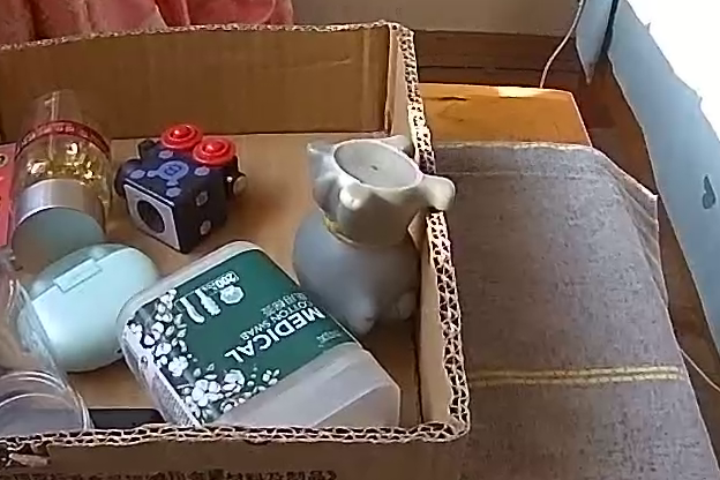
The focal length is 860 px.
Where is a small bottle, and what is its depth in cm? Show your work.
Location: (65, 166)
Edge pixels: (16, 179), (110, 185)
Size in pixels = sqrt((110 - 16)^2 + (185 - 179)^2) = 94 px
Real size ≈ 4.1 cm
Distance from the camera = focal length * real size / size in pixels = 860 * 4.1 / 94 = 37.5 cm
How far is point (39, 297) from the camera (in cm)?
32.2
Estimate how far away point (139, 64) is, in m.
0.414
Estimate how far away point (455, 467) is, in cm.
24.0
